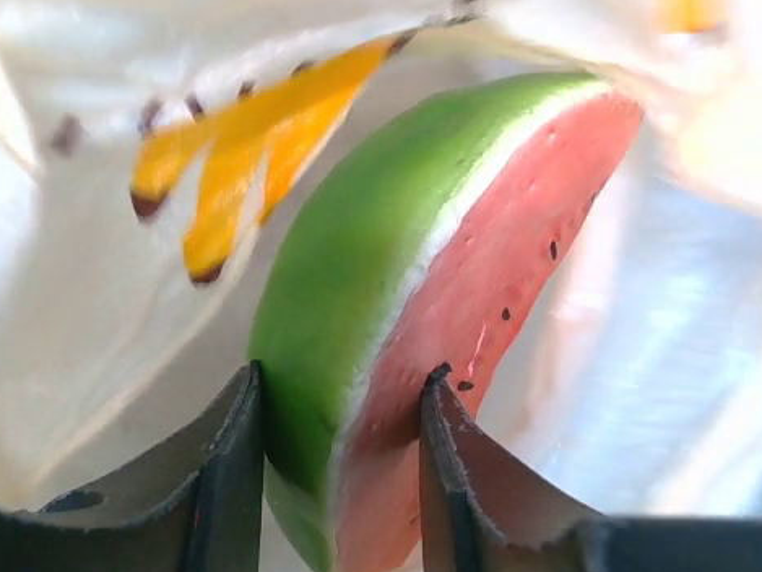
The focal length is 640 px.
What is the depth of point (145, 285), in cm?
20.7
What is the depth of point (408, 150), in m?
0.13
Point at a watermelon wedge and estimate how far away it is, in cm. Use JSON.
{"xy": [413, 265], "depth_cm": 11.5}
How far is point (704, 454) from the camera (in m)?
0.31
